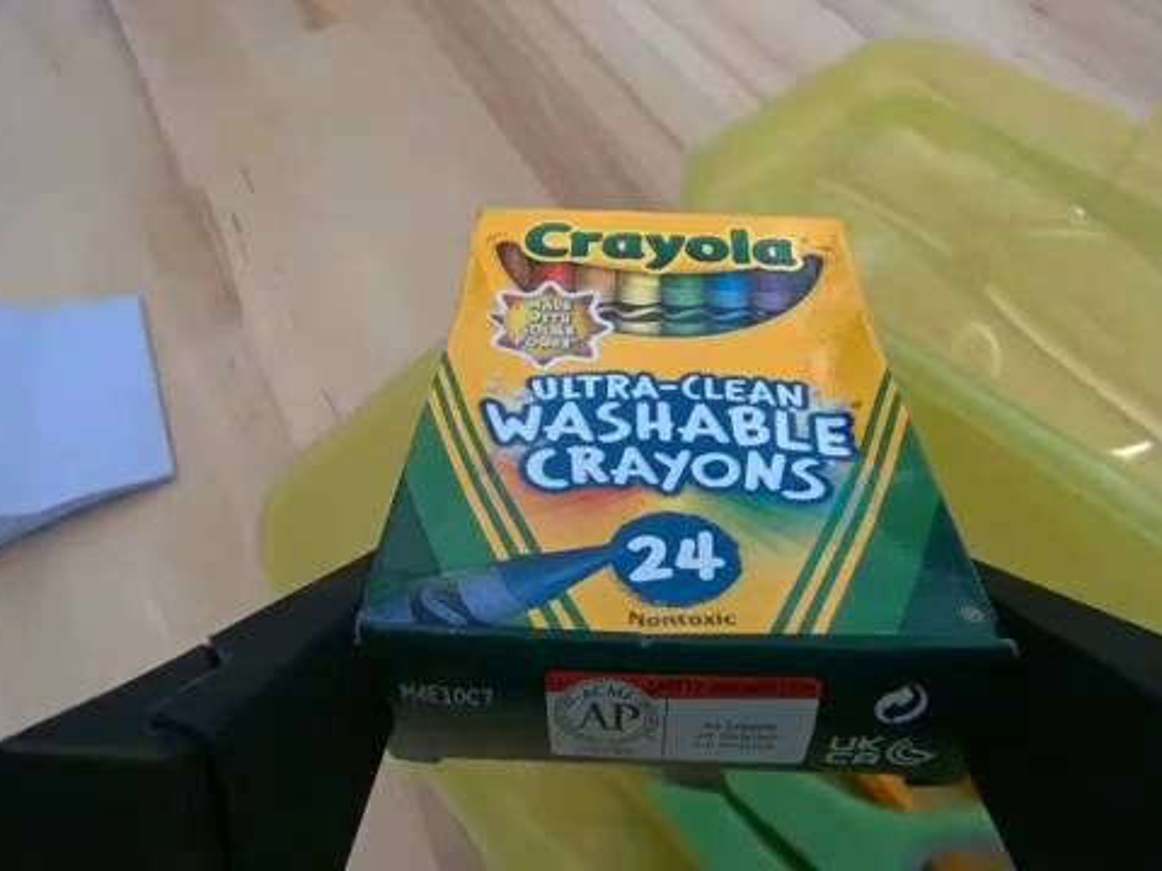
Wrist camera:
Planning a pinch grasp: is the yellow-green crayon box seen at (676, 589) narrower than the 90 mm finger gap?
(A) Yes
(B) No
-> A
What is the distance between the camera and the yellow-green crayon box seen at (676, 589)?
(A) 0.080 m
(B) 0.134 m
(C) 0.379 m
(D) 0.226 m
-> A
